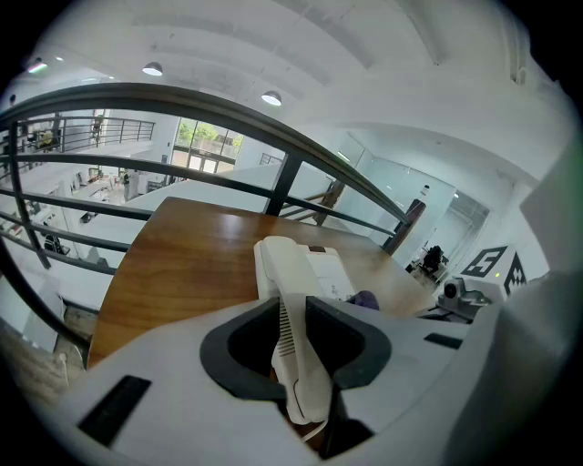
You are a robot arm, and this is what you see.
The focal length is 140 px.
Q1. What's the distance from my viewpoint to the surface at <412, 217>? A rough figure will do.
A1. 1610 millimeters

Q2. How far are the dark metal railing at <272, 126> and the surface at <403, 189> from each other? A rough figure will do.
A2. 5214 millimeters

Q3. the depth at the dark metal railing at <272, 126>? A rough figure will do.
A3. 347 millimeters

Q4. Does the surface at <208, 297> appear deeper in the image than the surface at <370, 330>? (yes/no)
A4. yes

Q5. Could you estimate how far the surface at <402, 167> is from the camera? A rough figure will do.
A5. 3775 millimeters

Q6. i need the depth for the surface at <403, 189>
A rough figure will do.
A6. 3770 millimeters

